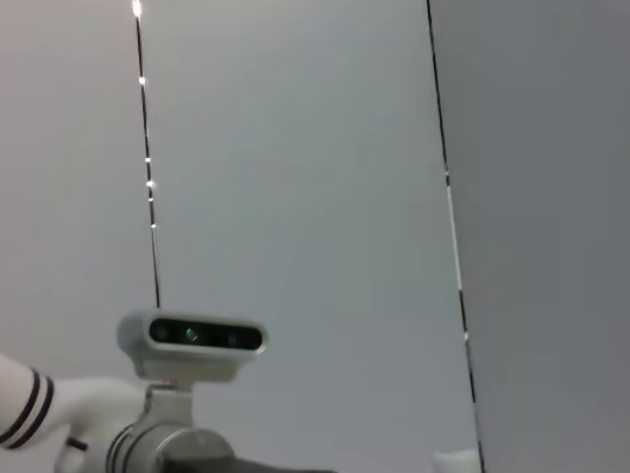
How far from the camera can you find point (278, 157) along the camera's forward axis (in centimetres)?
94.7

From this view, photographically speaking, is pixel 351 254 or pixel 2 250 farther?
pixel 351 254

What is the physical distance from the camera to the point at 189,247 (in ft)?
2.968

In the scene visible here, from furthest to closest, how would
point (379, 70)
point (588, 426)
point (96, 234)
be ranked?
point (379, 70) → point (96, 234) → point (588, 426)

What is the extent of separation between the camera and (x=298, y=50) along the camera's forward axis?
0.974 metres

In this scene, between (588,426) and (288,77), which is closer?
(588,426)

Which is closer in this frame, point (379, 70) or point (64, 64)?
point (64, 64)

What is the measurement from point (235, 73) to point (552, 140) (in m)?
0.411

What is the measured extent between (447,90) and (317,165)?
21.4cm

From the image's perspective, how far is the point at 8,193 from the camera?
853 millimetres

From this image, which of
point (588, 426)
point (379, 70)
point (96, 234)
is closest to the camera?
point (588, 426)

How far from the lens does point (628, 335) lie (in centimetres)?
71.2

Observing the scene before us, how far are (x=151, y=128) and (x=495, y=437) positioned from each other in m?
0.593

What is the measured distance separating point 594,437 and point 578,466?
0.048 metres

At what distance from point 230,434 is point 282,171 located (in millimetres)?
337

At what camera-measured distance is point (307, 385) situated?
3.035 ft

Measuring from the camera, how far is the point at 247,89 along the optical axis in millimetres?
947

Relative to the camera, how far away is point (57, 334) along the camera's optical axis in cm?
85.0

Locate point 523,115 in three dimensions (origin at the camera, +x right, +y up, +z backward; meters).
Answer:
(0.247, 0.143, -0.845)

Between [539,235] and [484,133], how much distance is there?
16.6 centimetres

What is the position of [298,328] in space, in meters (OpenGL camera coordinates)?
(-0.021, -0.119, -0.930)

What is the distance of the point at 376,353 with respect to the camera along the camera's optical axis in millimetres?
953

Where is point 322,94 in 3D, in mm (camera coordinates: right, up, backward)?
(11, 193, -976)
